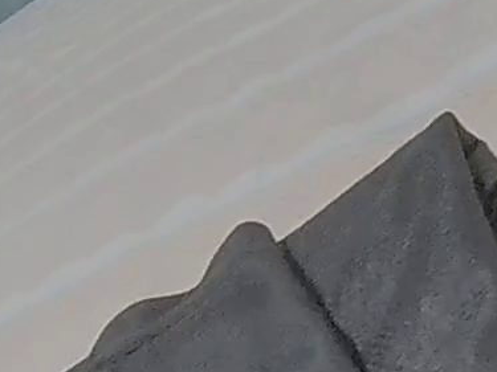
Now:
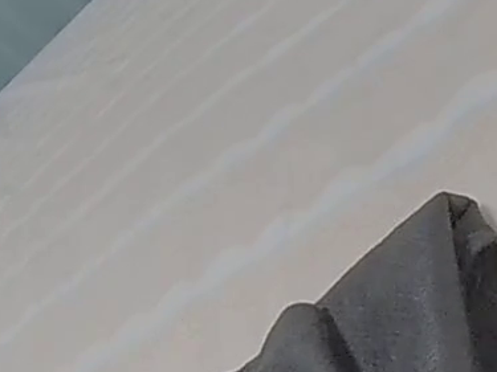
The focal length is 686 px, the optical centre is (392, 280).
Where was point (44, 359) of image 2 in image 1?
out of view
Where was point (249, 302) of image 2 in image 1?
[210, 246]
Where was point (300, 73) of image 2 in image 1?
[277, 50]
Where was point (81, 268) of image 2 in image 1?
[4, 224]
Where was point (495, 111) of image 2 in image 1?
out of view
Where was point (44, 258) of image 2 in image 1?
out of view
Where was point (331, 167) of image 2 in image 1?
[313, 125]
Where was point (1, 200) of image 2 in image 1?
out of view
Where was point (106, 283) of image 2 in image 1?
[34, 237]
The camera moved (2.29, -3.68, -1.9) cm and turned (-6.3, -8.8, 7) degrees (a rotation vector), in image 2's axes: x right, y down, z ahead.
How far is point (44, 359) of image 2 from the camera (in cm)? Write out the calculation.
Match in image 1: out of view, so can't triangulate
Estimated depth ≈ 32.3 cm
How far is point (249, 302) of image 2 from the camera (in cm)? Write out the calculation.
Match in image 1: (210, 246)
Lens distortion: small
Corrected for the turn = (210, 246) rotated by (6.3, 8.8, -7) degrees = (311, 188)
Parallax in y = 188 − 302 = -114 px
Pixels from centre = 188 − 280 = -92 px
Depth = (focal length × move down − pixels from centre × move ahead) ÷ parallax = (686 × (-3.68) − (-92) × (-1.9)) ÷ (-114) = (-2524.48 − 174.8) ÷ (-114) = -2699.28 ÷ (-114) = 23.7 cm
